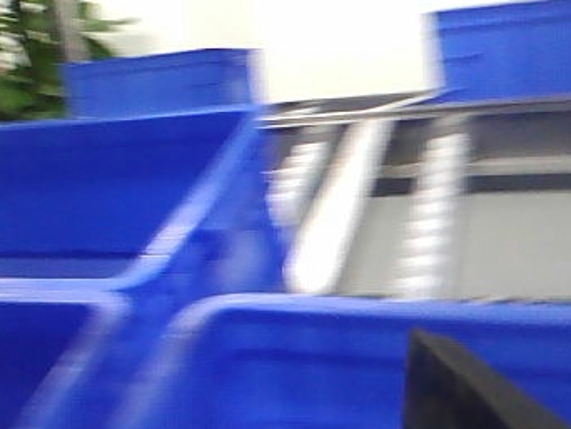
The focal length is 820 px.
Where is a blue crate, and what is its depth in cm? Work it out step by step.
Location: (196, 79)
Endpoints: (67, 93), (250, 74)
Span in the image = sqrt((250 - 67)^2 + (93 - 74)^2) = 184 px
True span: about 47.0 cm
Distance = focal length * true span / span in the image = 820 * 47.0 / 184 = 209.5 cm
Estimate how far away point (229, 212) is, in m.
0.644
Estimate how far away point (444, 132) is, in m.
1.059
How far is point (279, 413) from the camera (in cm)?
48.5
